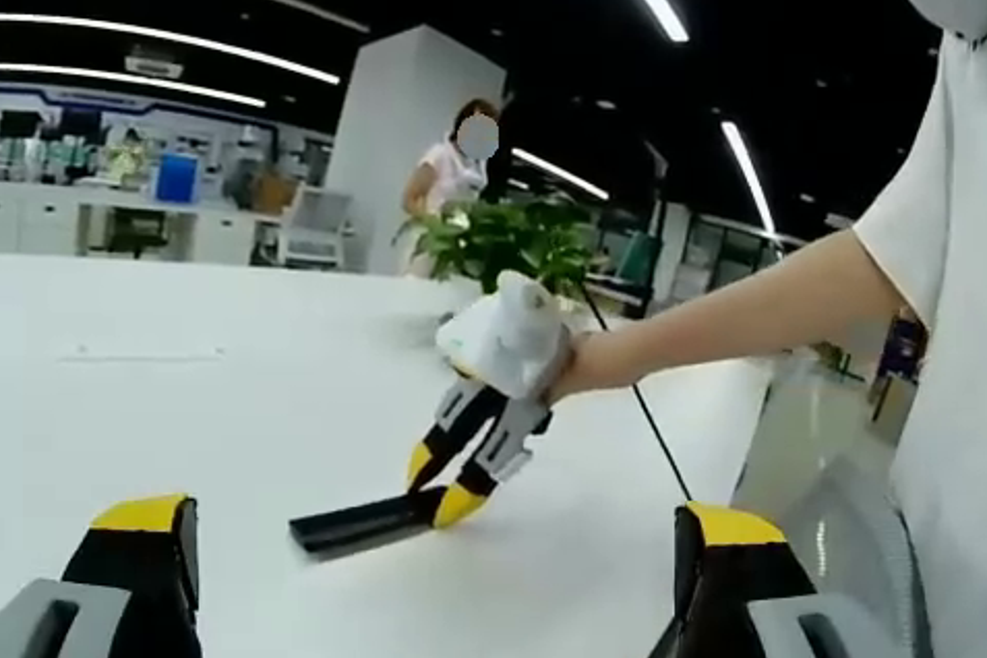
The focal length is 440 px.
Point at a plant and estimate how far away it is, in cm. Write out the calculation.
Location: (476, 241)
Endpoints: (416, 247), (588, 247)
Size in the image = 588 - 416 = 172 px
Actual size ≈ 33.1 cm
Distance from the camera = focal length · actual size / size in the image = 440 · 33.1 / 172 = 84.7 cm
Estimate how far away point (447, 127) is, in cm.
306.4
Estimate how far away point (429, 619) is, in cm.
22.5
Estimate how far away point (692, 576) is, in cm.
6.7
